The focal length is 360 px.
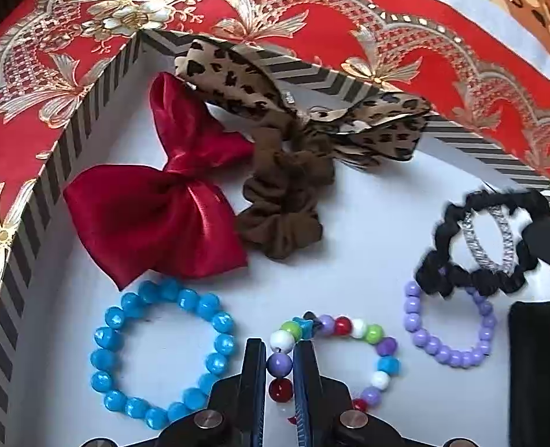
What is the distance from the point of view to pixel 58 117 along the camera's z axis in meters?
0.18

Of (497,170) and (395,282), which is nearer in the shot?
(395,282)

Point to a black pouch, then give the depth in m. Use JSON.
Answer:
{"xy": [539, 375], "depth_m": 0.160}

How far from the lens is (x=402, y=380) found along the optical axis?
16.1cm

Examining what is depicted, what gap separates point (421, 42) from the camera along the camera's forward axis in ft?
0.92

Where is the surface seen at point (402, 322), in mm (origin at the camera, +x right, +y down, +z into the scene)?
(68, 52, 176)

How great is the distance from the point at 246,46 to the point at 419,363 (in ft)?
0.65

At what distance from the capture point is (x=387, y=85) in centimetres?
27.2

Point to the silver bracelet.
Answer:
[484, 242]

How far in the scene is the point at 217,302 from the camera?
14.9 centimetres

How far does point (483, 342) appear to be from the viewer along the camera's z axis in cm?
17.9

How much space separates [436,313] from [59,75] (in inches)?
11.04

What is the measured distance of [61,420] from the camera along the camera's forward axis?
112mm

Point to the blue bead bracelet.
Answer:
[160,352]

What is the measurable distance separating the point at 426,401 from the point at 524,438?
3.11 inches

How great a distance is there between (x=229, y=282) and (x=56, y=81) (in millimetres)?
176

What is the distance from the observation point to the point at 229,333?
14.7 cm

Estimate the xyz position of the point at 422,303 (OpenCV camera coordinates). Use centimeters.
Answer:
(8.3, 4.3, 18.5)

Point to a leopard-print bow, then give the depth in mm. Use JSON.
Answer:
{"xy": [310, 121], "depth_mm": 192}

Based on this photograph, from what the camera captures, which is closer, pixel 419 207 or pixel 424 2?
pixel 419 207

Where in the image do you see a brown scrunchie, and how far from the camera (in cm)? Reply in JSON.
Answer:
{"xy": [281, 207], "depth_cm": 16.7}

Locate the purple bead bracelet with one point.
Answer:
[445,351]

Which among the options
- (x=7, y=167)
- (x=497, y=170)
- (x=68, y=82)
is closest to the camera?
(x=7, y=167)
